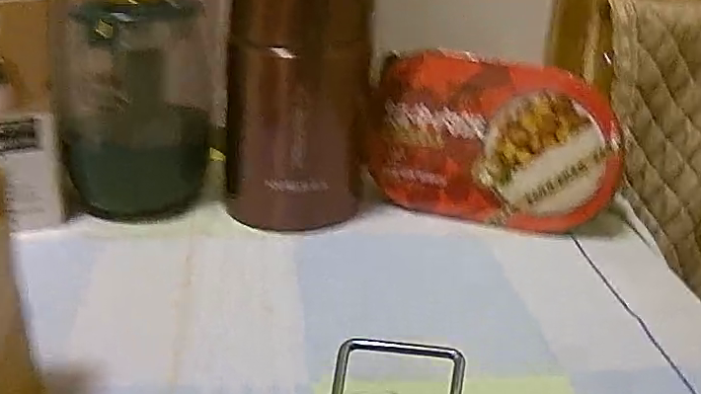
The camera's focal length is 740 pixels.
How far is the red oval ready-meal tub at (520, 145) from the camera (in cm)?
59.3
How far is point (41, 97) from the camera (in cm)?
45.4
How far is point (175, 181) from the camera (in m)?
0.534
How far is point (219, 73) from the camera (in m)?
0.536
